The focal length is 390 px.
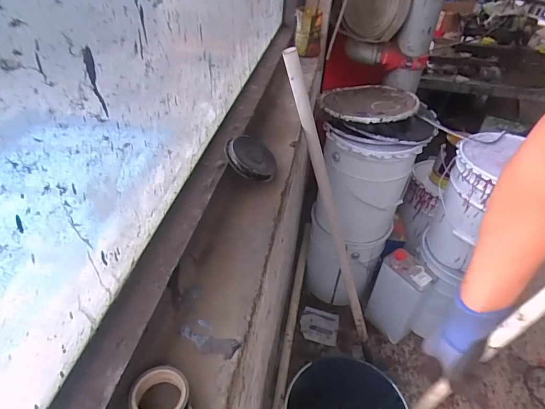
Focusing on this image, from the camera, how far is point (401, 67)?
119.9 centimetres

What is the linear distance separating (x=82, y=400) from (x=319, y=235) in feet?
3.861

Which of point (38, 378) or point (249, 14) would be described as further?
point (249, 14)

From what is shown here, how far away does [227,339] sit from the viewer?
390 mm

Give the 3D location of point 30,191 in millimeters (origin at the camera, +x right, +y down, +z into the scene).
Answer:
(-149, -8, 240)

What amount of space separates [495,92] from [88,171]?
220.4cm

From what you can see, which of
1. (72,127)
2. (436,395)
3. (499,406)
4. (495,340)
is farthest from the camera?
(499,406)

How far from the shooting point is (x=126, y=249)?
15.04 inches

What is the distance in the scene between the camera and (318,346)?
4.551 ft

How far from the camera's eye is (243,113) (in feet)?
2.209

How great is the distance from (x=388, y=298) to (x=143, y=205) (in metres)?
1.185

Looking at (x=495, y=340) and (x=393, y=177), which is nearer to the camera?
(x=495, y=340)

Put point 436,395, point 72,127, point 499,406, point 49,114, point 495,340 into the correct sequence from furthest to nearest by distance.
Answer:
1. point 499,406
2. point 436,395
3. point 495,340
4. point 72,127
5. point 49,114

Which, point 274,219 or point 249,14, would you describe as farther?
point 249,14

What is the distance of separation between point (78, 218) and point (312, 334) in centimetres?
124.9

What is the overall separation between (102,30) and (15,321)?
208 mm

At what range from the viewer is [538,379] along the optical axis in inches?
53.07

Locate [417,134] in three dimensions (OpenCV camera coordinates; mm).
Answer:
(408, -198, 1096)

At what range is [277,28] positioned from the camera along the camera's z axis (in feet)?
3.262

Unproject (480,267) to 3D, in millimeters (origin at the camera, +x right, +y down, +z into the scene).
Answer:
(260, 79, 487)

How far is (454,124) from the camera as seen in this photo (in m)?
2.416

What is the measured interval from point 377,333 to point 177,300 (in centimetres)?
119.2

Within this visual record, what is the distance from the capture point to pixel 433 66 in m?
1.989
